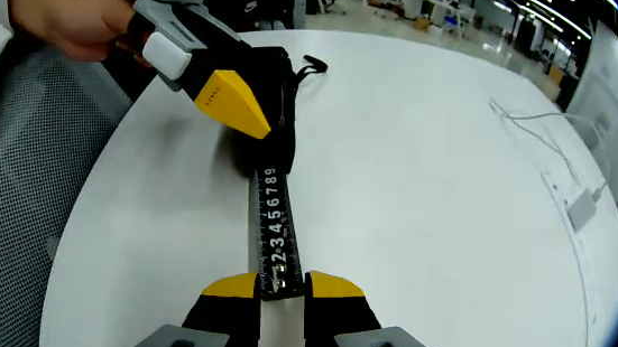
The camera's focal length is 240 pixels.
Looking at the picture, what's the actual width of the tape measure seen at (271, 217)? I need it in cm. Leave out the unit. 2.2
